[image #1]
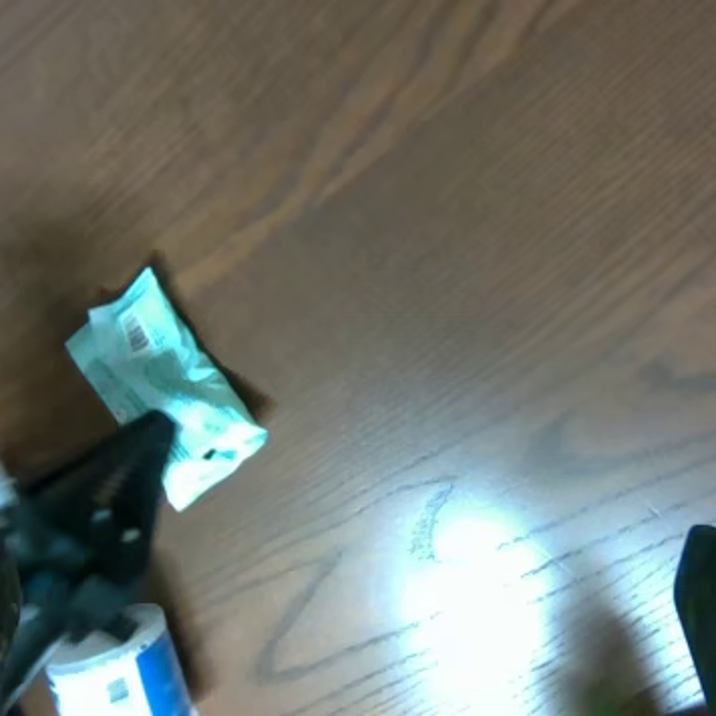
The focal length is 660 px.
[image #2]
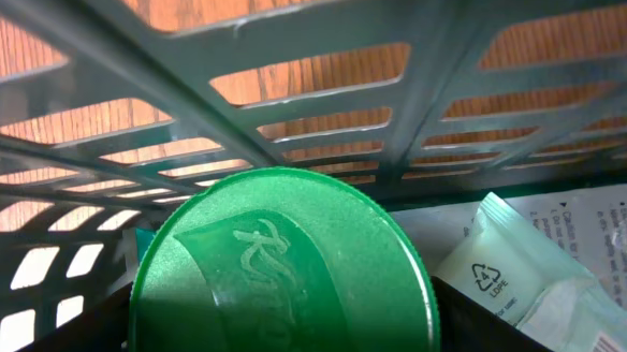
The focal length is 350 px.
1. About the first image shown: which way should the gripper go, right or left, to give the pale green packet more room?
right
